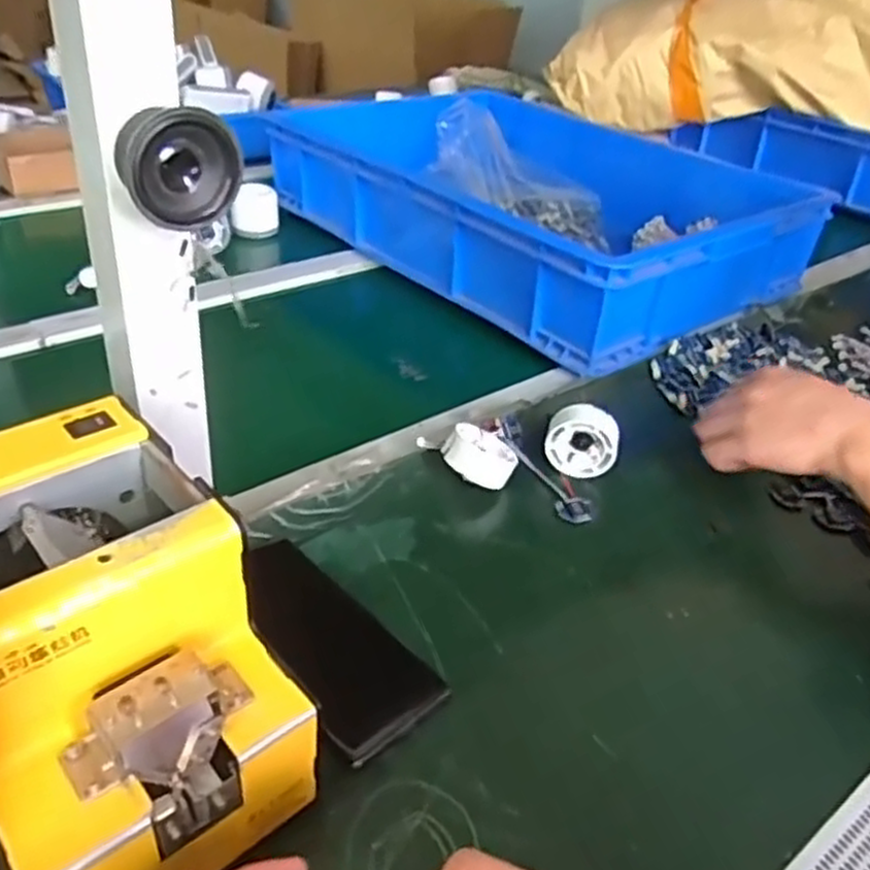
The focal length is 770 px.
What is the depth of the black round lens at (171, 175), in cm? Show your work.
Endpoints: (114, 164), (243, 164)
Real size ≈ 6.0 cm
Size in the image = 243 − 114 = 129 px
Depth = focal length × real size / size in the image = 770 × 6.0 / 129 = 35.8 cm
